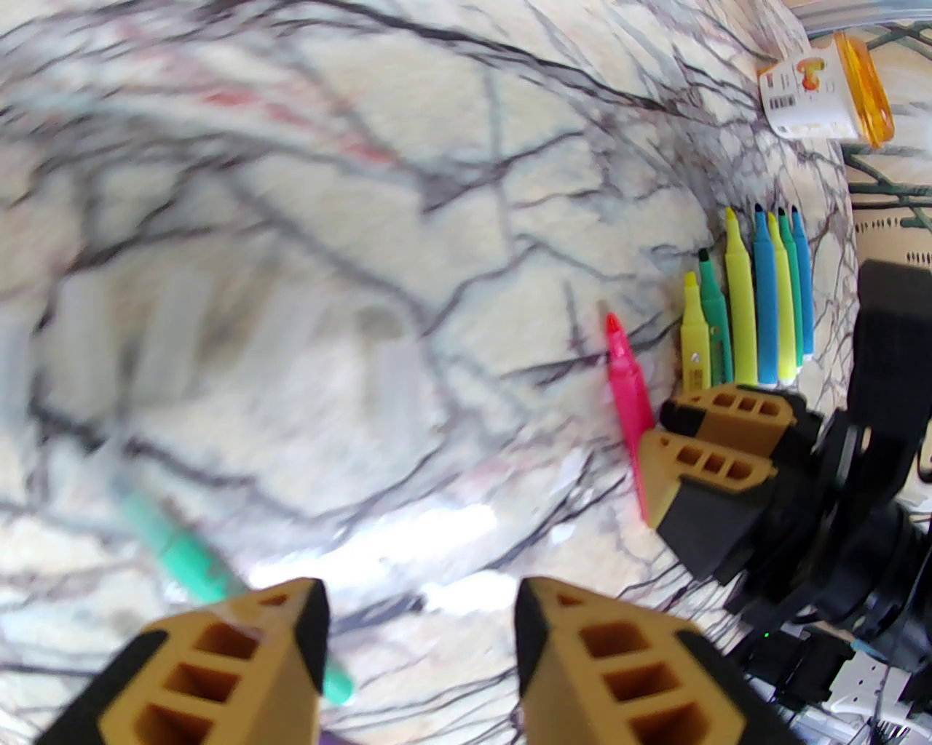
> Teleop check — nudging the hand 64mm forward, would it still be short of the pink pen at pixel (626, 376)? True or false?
True
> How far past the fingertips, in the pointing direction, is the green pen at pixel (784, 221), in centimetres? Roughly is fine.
20cm
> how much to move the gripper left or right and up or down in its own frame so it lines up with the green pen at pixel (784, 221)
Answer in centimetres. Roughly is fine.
Right: 27cm, then up: 5cm
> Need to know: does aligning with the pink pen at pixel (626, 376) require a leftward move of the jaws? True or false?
False
